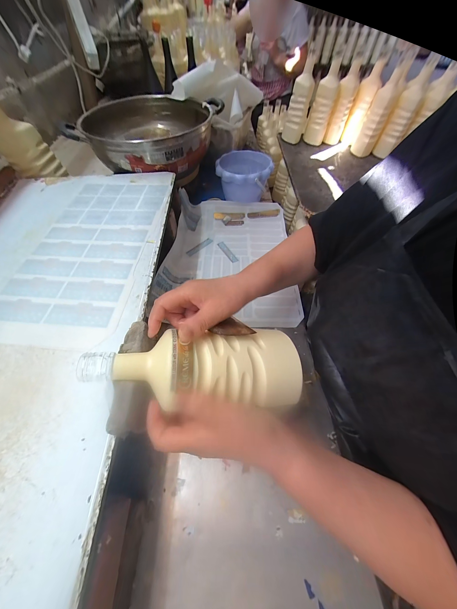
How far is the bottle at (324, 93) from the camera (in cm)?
82.8
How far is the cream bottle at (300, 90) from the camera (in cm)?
84.3
